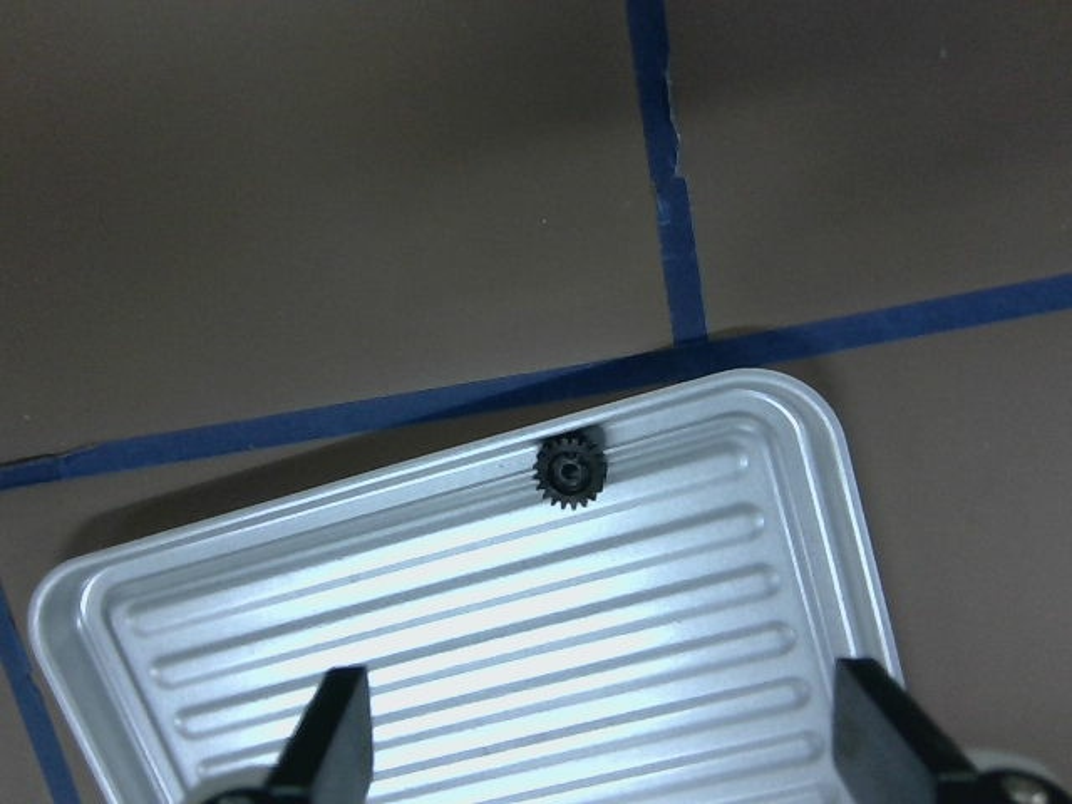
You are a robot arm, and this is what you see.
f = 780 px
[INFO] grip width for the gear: 0.8 inches
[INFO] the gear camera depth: 8.5 inches
